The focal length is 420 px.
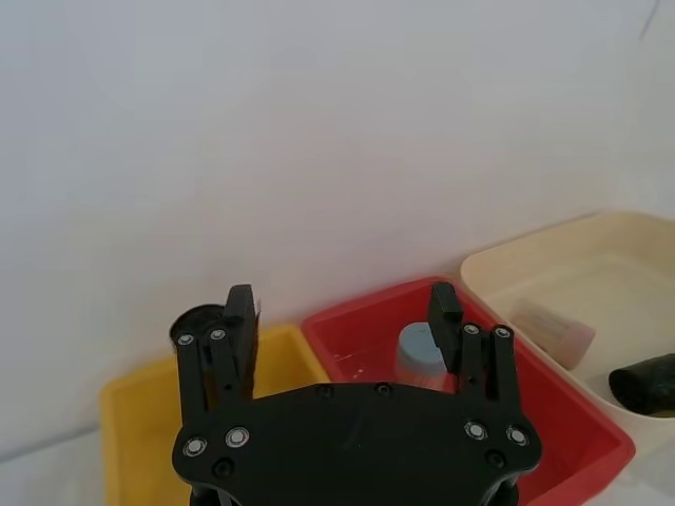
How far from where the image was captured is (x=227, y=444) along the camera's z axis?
102 millimetres

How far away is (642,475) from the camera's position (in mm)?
370

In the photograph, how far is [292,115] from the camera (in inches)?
13.25

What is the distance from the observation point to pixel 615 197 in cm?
60.6

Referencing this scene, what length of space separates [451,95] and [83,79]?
0.306 m

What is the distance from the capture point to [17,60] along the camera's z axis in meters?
0.248

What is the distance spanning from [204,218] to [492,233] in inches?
14.08

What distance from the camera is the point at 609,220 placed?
0.597 m

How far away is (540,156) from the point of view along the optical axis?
1.627 feet

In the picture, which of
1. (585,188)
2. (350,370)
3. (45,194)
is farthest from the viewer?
(585,188)

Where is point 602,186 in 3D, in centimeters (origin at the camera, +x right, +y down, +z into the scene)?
(37.6, -9.7, 58.1)

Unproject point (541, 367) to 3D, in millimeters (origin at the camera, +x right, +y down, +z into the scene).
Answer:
(195, 107, 393)

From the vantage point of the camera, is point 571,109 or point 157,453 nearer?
point 157,453

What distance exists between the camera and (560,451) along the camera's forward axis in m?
0.376

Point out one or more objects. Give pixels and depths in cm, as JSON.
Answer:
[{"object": "bag", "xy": [644, 384], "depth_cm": 43.0}]

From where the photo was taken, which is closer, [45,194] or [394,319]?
[45,194]

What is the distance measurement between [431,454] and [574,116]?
51.0 cm

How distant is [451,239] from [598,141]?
23.7 cm
